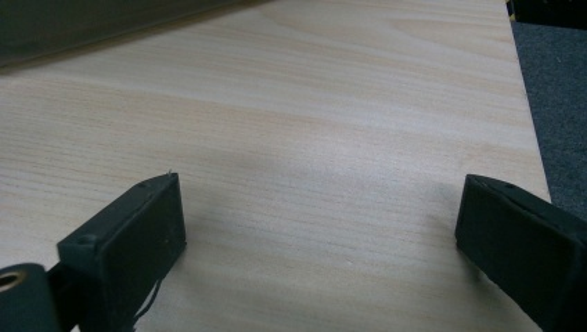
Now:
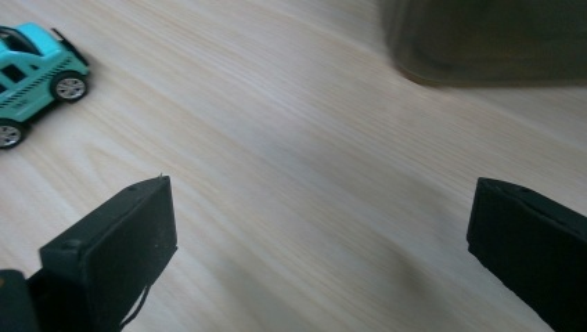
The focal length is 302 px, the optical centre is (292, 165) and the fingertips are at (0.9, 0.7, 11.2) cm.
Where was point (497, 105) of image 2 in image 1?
[73, 74]
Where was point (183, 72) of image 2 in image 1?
out of view
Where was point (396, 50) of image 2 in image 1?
out of view
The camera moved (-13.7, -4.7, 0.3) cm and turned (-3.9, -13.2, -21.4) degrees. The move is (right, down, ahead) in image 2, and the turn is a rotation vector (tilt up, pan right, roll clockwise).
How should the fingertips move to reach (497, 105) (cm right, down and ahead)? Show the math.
In image 1: (73, 74)
Lens distortion: small
Corrected for the turn = (73, 74) rotated by (3.9, 13.2, 21.4) degrees = (205, 7)
Parallax in x = 205 - 497 = -292 px
Pixels from centre = 205 - 292 = -87 px
Depth = (focal length * move right - pixels from centre * move ahead) / parallax = (302 * (-13.7) - (-87) * 0.3) / (-292) = (-4137.4 - (-26.1)) / (-292) = -4111.3 / (-292) = 14.1 cm
Right of the camera = (x - centre x) * depth / focal length = (497 - 292) * 14.1 / 302 = 9.6 cm
Down from the camera = (y - centre y) * depth / focal length = (105 - 165) * 14.1 / 302 = -2.8 cm
From the fingertips = (right, down, depth) - fingertips = (9.6, -2.8, 14.1) - (0.9, 0.7, 11.2) = (8.7, -3.5, 2.9) cm
Would the fingertips close on that exact spot? no
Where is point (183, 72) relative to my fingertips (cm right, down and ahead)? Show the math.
In image 1: out of view, so can't triangulate
Depth ≈ 16.0 cm
Right of the camera = (x - centre x) * depth / focal length = (183 - 292) * 16.0 / 302 = -5.8 cm
Down from the camera = (y - centre y) * depth / focal length = (72 - 165) * 16.0 / 302 = -4.9 cm
From the fingertips = (right, down, depth) - fingertips = (-5.8, -4.9, 16.0) - (0.9, 0.7, 11.2) = (-6.7, -5.6, 4.8) cm
Would the fingertips close on that exact spot? no
